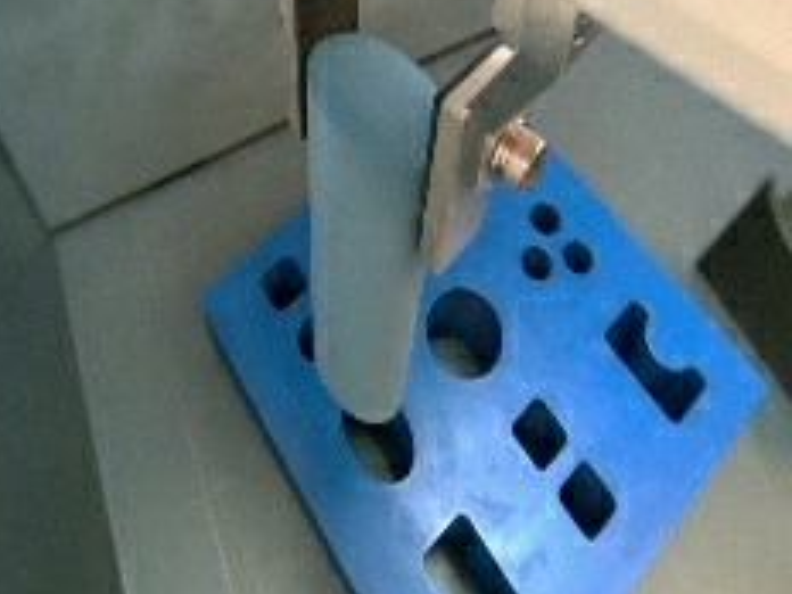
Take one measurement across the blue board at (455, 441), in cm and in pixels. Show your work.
True size ≈ 23.8 cm
Edge pixels: (316, 521), (695, 305)
Size in pixels = √((695 − 316)² + (521 − 305)²) = 436 px
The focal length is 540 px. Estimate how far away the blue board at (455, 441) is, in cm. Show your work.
Depth = focal length × true size ÷ size in pixels = 540 × 23.8 ÷ 436 = 29.5 cm
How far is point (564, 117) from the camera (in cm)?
43.4
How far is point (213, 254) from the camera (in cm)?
37.8
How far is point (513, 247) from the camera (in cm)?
32.5
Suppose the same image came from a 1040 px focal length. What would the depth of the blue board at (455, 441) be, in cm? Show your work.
Depth = focal length × true size ÷ size in pixels = 1040 × 23.8 ÷ 436 = 56.8 cm
